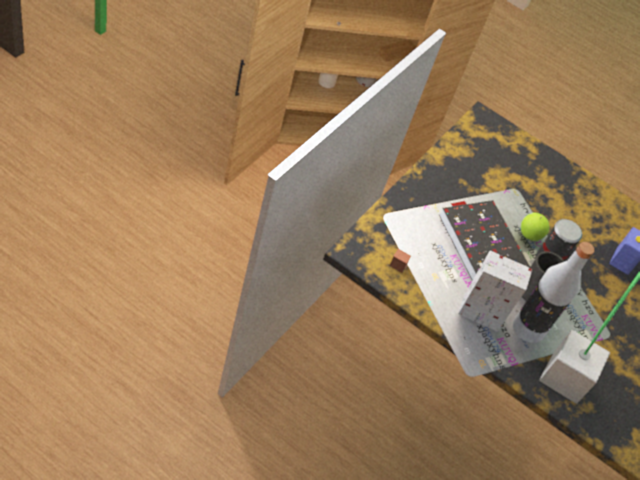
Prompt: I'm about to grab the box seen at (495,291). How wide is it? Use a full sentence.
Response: The real-world width of the box seen at (495,291) is close to 0.3ft.

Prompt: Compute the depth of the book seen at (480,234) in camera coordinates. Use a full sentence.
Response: From the viewpoint of this photo, the book seen at (480,234) is 6.9ft away.

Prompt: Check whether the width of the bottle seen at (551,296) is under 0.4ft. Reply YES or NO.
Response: YES

